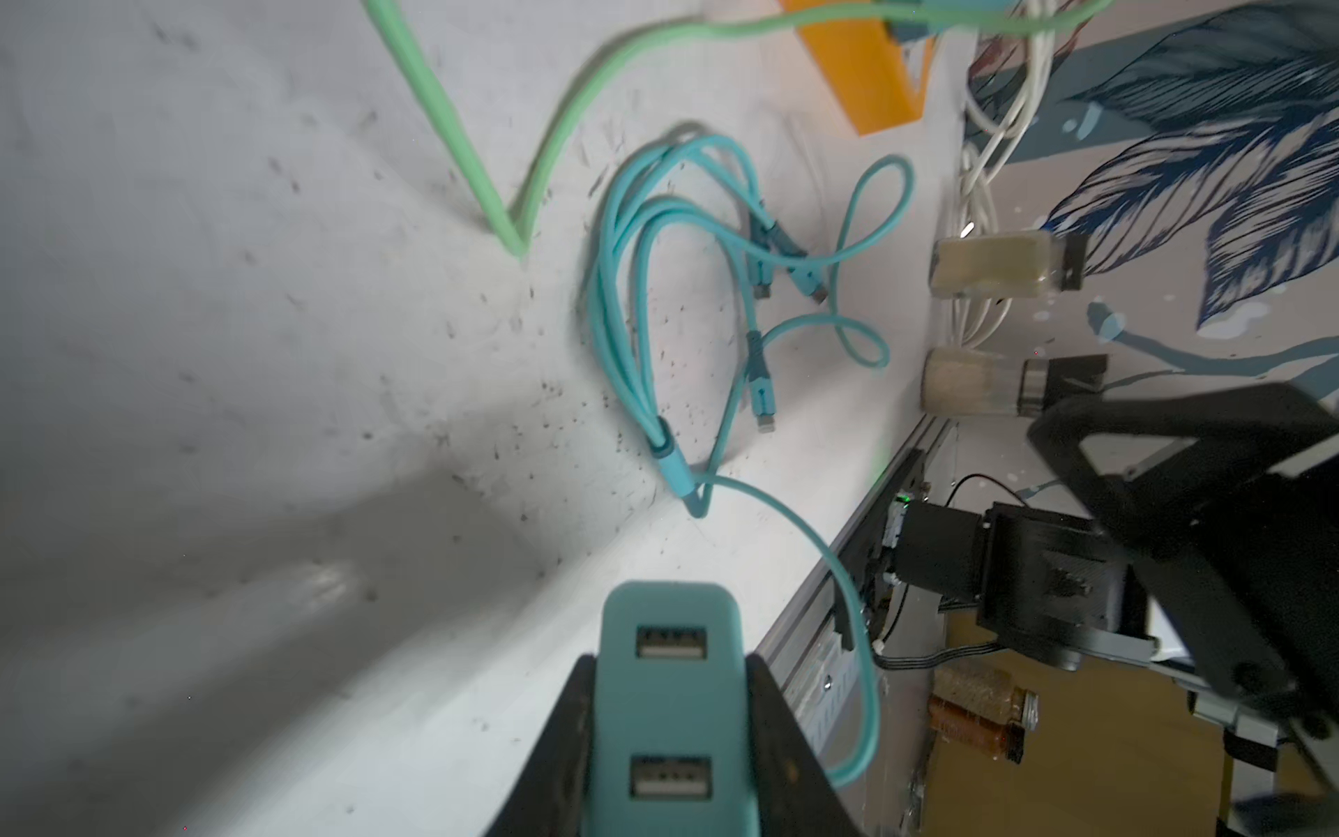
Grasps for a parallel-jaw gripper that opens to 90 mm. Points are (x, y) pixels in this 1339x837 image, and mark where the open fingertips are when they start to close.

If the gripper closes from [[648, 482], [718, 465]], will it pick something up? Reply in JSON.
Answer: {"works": false, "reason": "misses"}

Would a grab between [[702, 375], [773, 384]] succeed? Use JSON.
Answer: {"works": true}

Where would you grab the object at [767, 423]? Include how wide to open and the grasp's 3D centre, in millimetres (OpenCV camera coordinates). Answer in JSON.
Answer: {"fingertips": [[706, 391], [770, 359]], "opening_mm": 48, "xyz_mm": [30, -13, 190]}

